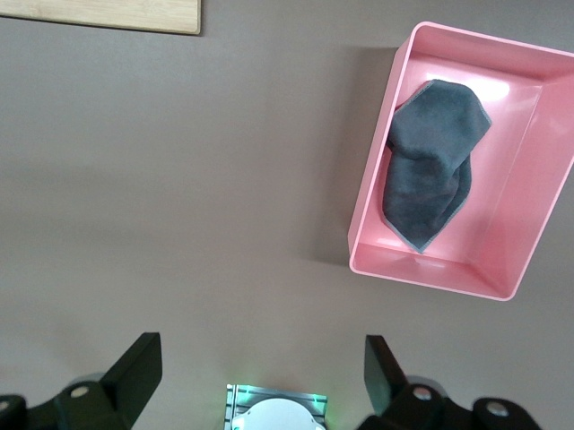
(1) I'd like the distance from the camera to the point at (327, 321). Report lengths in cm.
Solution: 62.3
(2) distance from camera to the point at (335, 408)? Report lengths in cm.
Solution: 67.8
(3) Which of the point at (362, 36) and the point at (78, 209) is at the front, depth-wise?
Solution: point at (362, 36)
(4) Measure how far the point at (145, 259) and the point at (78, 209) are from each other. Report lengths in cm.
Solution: 13.8
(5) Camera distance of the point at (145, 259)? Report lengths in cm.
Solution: 60.0
